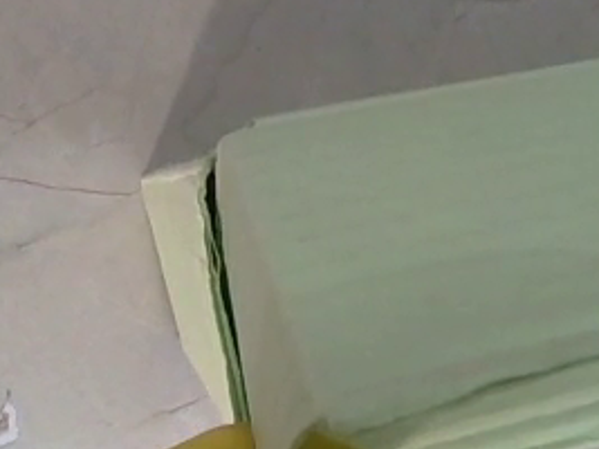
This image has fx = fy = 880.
Q: depth from camera for point (99,158)
A: The distance between the lens and point (99,158) is 186 millimetres.
Q: how far away is point (93,335) from the camera in this shot
A: Relative to the camera, point (93,335) sits at a depth of 191 millimetres.
Q: Tell me the distance from the viewpoint to point (61,414).
A: In this image, the depth of point (61,414) is roughly 191 millimetres.
